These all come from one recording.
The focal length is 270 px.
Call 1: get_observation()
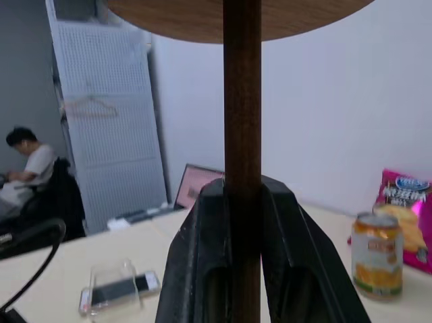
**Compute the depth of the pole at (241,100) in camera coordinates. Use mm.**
About 79 mm

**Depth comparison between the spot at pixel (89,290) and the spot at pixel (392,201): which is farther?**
The spot at pixel (392,201)

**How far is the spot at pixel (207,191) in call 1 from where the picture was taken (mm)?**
About 80 mm

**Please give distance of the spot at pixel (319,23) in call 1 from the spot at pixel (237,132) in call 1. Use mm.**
About 72 mm

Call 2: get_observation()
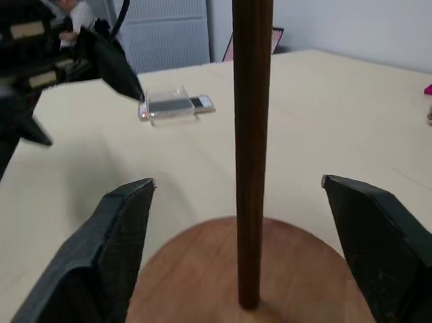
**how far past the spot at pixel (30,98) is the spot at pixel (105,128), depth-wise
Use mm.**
About 211 mm

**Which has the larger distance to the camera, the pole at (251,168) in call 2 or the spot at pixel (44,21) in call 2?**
The spot at pixel (44,21) in call 2

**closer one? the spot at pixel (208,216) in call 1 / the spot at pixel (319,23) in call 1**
The spot at pixel (208,216) in call 1

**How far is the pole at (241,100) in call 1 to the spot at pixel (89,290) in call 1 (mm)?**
About 460 mm

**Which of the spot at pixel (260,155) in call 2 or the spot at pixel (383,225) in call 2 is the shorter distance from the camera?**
The spot at pixel (383,225) in call 2

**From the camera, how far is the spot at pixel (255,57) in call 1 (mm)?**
About 79 mm

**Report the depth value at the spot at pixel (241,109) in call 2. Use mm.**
About 88 mm

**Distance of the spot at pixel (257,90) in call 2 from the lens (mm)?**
About 84 mm

